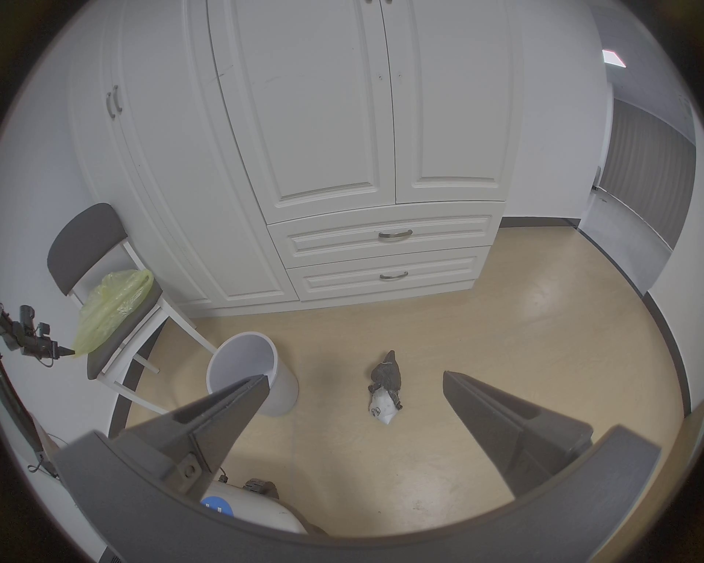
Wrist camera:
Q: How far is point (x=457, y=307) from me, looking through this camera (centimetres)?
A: 76.6 centimetres.
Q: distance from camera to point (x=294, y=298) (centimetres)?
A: 79.8 centimetres.
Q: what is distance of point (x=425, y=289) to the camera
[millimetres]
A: 801 millimetres.
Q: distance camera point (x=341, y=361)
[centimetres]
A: 67.3 centimetres.
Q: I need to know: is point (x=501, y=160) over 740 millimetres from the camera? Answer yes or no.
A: No.
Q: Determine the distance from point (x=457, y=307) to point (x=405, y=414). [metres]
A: 0.494 metres.
